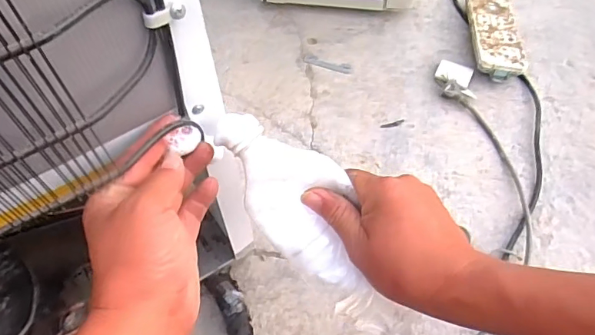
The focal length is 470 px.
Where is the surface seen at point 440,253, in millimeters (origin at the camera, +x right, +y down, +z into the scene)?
(100, 61, 330)

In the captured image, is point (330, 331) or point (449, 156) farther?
point (449, 156)

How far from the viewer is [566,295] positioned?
270mm

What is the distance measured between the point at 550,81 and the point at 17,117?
857 millimetres

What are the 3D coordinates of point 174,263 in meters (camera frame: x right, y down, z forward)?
(-0.076, 0.059, 0.290)

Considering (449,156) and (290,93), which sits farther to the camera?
(290,93)

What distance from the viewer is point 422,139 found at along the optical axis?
0.772 m

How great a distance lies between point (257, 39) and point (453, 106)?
39.9cm

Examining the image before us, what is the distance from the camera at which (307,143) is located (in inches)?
30.33

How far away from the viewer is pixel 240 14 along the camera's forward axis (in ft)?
3.203

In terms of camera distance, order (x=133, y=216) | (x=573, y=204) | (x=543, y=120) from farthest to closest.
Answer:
1. (x=543, y=120)
2. (x=573, y=204)
3. (x=133, y=216)

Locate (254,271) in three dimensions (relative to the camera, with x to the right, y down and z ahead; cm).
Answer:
(-5.8, 14.1, 63.7)

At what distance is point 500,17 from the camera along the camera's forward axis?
89.5cm

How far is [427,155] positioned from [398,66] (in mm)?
203

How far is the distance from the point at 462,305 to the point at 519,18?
84.4 centimetres

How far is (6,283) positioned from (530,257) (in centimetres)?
62.5

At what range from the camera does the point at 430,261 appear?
1.079ft

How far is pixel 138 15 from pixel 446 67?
66.1 centimetres

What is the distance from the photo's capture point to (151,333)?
0.271 meters

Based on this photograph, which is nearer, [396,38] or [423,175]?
[423,175]

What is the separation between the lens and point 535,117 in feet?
2.569

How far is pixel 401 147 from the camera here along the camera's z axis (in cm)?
76.3

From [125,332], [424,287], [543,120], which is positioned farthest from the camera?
[543,120]
